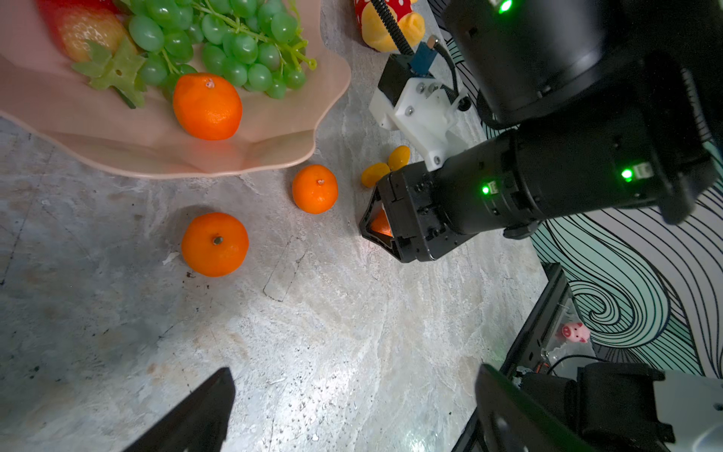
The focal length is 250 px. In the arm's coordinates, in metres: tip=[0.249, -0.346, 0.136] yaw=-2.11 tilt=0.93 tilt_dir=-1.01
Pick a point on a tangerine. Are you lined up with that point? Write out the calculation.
Tangerine: at (214, 245)
Going straight down, the gripper lands at: (267, 351)
Offset right in the image ≈ -0.049 m
Offset up in the image ≈ 0.064 m
Image right, in the arm's axes = (cos(yaw), sin(yaw)) = (cos(-2.11), sin(-2.11)) = (-0.513, -0.858)
Image up, in the arm's axes = (-sin(yaw), cos(yaw)) = (0.858, -0.513)
Move = offset right × image right + offset up × image up = -0.049 × (-0.513, -0.858) + 0.064 × (0.858, -0.513) = (0.080, 0.009) m
Goal = tip + move = (0.249, -0.346) + (0.080, 0.009) = (0.329, -0.337) m
Distance to move = √(0.080² + 0.009²) = 0.081 m
Lined up (within 0.02 m)? 0.081 ≥ 0.02, so no
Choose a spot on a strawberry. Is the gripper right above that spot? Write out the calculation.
Strawberry: at (79, 21)
Going straight down, the gripper lands at: (267, 351)
Offset right in the image ≈ -0.138 m
Offset up in the image ≈ 0.176 m
Image right, in the arm's axes = (cos(yaw), sin(yaw)) = (cos(-2.11), sin(-2.11)) = (-0.513, -0.858)
Image up, in the arm's axes = (-sin(yaw), cos(yaw)) = (0.858, -0.513)
Move = offset right × image right + offset up × image up = -0.138 × (-0.513, -0.858) + 0.176 × (0.858, -0.513) = (0.222, 0.028) m
Goal = tip + move = (0.249, -0.346) + (0.222, 0.028) = (0.471, -0.318) m
Distance to move = √(0.222² + 0.028²) = 0.224 m
Lined up (within 0.02 m)? 0.224 ≥ 0.02, so no
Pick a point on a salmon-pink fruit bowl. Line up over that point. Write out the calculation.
Salmon-pink fruit bowl: at (86, 126)
Going straight down, the gripper lands at: (267, 351)
Offset right in the image ≈ -0.119 m
Offset up in the image ≈ 0.114 m
Image right, in the arm's axes = (cos(yaw), sin(yaw)) = (cos(-2.11), sin(-2.11)) = (-0.513, -0.858)
Image up, in the arm's axes = (-sin(yaw), cos(yaw)) = (0.858, -0.513)
Move = offset right × image right + offset up × image up = -0.119 × (-0.513, -0.858) + 0.114 × (0.858, -0.513) = (0.159, 0.044) m
Goal = tip + move = (0.249, -0.346) + (0.159, 0.044) = (0.408, -0.302) m
Distance to move = √(0.159² + 0.044²) = 0.165 m
Lined up already (within 0.02 m)? 0.165 ≥ 0.02, so no
